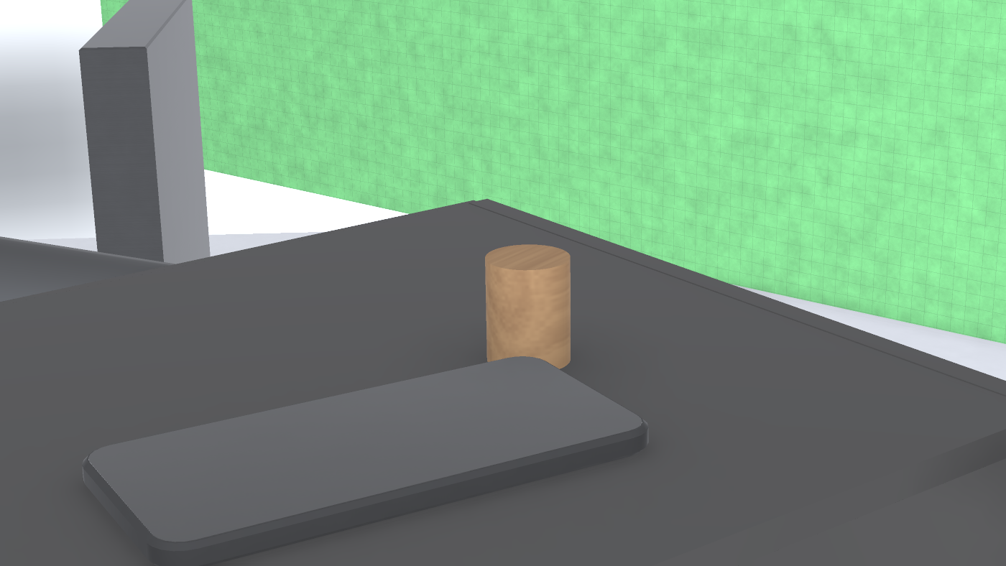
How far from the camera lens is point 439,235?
2.444 feet

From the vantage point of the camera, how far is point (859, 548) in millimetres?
634

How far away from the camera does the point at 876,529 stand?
62.5cm

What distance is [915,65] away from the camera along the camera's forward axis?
442.1 cm

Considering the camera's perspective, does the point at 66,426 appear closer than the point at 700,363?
Yes

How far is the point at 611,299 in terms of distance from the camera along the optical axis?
663mm

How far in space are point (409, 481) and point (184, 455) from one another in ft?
0.228

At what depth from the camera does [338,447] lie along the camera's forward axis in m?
0.515

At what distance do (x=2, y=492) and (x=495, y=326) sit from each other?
171mm

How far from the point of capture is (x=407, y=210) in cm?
567.6

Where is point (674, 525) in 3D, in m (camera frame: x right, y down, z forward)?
(0.047, 0.066, 0.482)

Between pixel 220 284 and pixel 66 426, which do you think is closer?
pixel 66 426

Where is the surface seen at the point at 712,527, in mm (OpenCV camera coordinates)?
(57, 67, 480)

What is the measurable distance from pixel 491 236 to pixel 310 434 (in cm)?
23.4

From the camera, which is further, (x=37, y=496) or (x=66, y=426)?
(x=66, y=426)

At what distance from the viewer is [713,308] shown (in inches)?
25.65

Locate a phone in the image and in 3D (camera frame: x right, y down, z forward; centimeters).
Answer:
(355,459), at (-4.3, 5.1, 50.7)

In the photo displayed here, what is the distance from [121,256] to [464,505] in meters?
0.395
